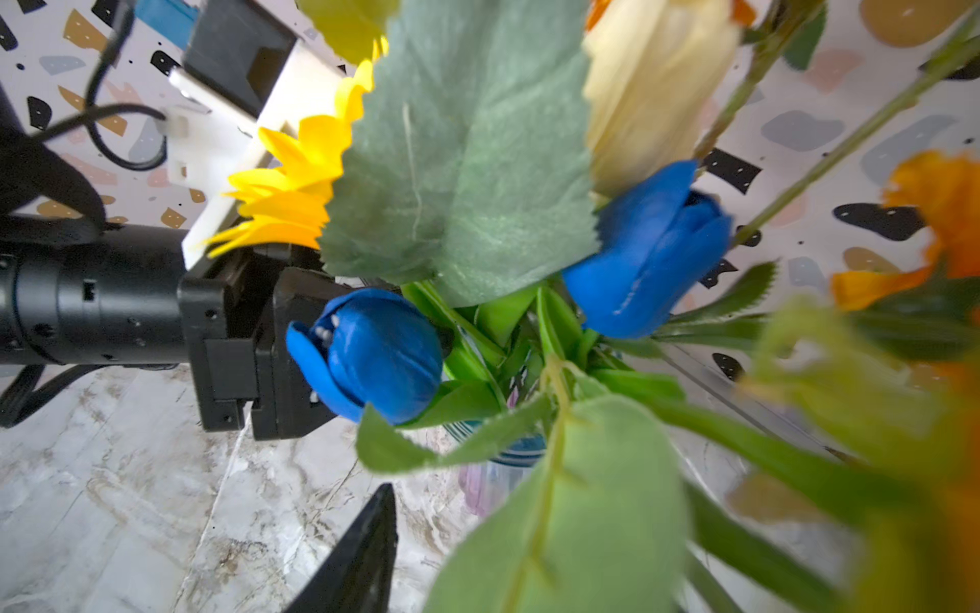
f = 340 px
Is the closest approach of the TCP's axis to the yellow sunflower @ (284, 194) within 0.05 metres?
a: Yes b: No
b
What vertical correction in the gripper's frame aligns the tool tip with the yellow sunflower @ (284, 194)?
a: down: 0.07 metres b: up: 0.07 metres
b
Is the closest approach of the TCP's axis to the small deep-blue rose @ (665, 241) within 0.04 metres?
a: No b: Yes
a
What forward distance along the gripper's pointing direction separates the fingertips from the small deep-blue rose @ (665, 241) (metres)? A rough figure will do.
0.01 metres
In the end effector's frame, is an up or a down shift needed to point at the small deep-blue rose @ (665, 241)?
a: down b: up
b
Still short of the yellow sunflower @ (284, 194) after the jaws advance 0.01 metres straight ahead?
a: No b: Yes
b
